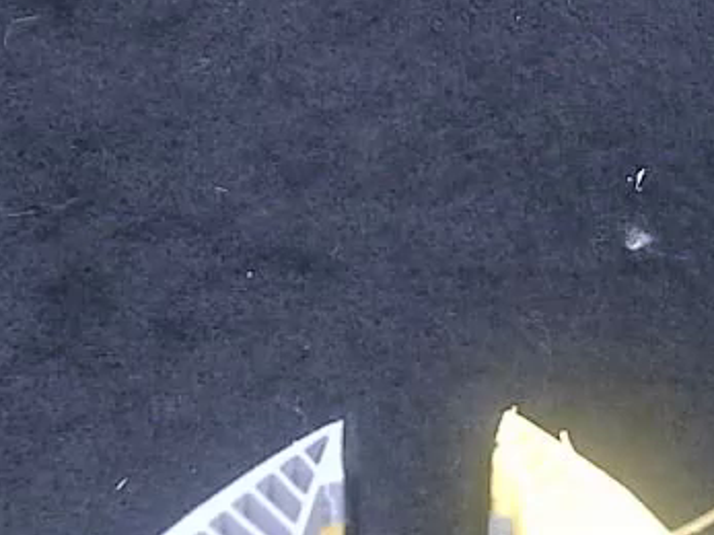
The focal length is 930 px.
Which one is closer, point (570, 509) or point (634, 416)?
point (570, 509)

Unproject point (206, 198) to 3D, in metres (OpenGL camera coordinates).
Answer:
(-0.031, 0.014, -0.204)

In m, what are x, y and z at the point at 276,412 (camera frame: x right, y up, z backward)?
(-0.016, -0.029, -0.188)

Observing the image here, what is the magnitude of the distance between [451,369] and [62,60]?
10.5 cm

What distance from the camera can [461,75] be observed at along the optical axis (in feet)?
0.77

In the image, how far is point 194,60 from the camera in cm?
21.7

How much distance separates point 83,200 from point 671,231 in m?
0.14

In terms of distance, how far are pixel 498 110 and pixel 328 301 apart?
71mm

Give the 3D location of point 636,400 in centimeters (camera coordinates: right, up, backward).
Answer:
(6.5, -3.1, -21.0)

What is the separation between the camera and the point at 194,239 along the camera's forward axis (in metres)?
0.20

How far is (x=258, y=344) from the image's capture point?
0.19 metres

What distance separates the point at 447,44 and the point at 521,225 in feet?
0.17

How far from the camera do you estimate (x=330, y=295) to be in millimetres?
201

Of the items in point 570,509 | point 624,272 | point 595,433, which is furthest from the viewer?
point 624,272

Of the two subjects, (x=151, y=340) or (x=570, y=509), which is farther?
(x=151, y=340)

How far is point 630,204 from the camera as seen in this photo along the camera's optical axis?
23.3 centimetres

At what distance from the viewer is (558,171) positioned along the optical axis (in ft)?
0.76

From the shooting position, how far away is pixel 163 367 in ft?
0.61

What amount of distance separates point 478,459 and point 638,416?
0.139ft

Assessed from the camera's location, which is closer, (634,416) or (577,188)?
(634,416)

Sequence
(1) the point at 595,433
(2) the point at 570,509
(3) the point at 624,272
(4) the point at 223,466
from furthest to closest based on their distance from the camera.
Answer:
1. (3) the point at 624,272
2. (1) the point at 595,433
3. (4) the point at 223,466
4. (2) the point at 570,509

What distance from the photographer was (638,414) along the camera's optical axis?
0.21 metres
